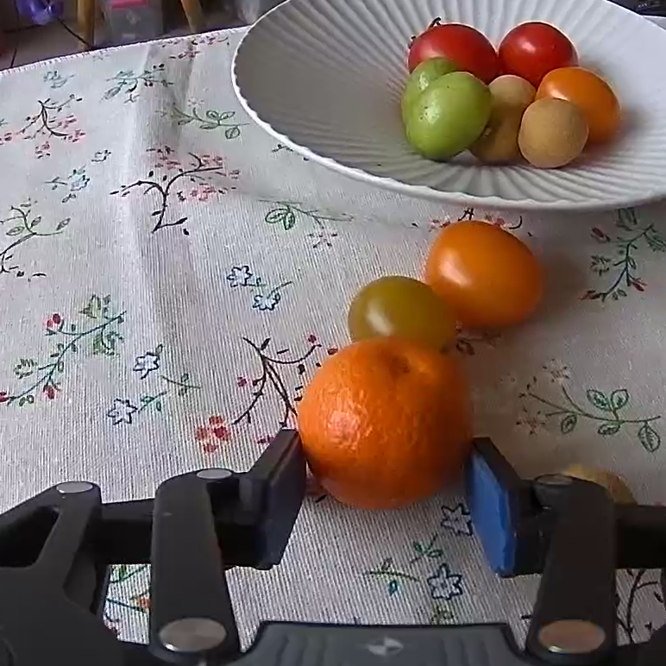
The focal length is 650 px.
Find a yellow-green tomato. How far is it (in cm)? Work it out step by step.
Pixel: (401, 312)
Opposite edges: (350, 305), (453, 317)
Span in the image = sqrt((453 - 350)^2 + (317 - 305)^2) = 104 px
Physical span ≈ 3.0 cm
Distance from the camera = focal length * physical span / span in the image = 650 * 3.0 / 104 = 18.8 cm
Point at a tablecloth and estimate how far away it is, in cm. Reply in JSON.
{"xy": [59, 246], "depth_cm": 22.3}
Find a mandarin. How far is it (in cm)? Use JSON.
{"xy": [384, 420], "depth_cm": 14.0}
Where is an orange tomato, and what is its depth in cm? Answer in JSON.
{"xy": [483, 273], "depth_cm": 18.9}
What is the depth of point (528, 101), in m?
0.25
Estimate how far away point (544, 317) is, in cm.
20.7
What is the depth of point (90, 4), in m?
1.00
